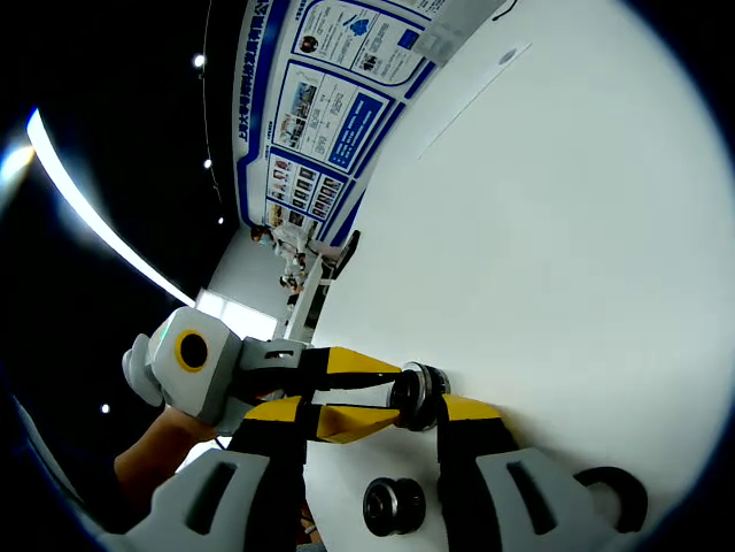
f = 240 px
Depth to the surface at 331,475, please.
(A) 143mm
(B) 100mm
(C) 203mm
(C) 203mm
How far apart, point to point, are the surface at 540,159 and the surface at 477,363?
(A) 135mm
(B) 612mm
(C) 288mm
(A) 135mm
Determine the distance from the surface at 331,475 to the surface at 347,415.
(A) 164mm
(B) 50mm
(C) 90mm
(A) 164mm
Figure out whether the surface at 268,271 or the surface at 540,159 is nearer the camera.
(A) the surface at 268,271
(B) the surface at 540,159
(B) the surface at 540,159
